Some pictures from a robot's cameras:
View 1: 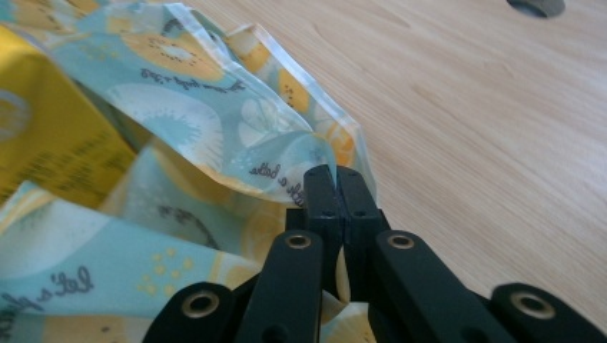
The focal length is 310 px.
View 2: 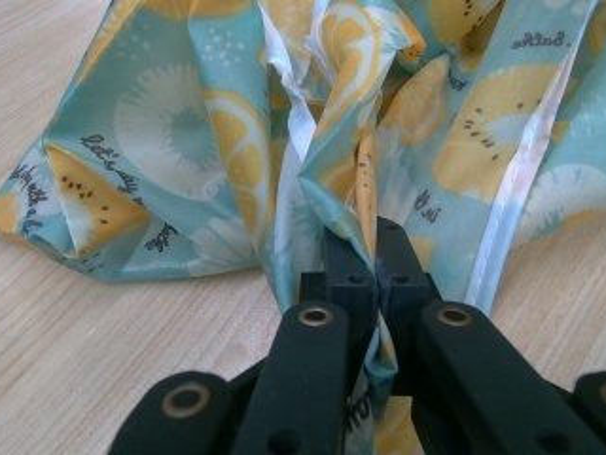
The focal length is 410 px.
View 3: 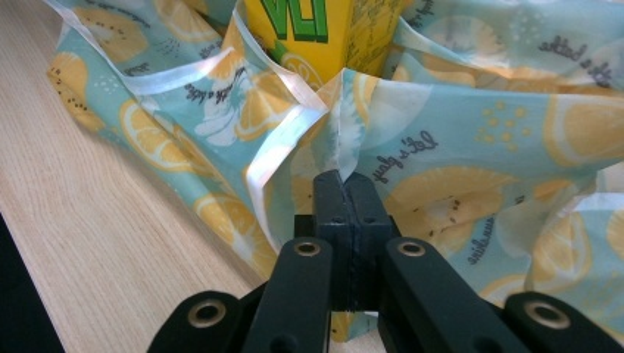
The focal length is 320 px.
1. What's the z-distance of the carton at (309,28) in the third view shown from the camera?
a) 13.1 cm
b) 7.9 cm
a
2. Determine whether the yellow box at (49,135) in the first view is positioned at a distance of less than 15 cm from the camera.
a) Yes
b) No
a
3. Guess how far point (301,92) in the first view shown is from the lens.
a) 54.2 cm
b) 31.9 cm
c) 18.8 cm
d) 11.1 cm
c
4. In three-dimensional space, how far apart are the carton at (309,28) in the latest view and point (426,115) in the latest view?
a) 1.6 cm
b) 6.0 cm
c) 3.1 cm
b
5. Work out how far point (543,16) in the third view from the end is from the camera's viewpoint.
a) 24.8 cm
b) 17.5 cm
a
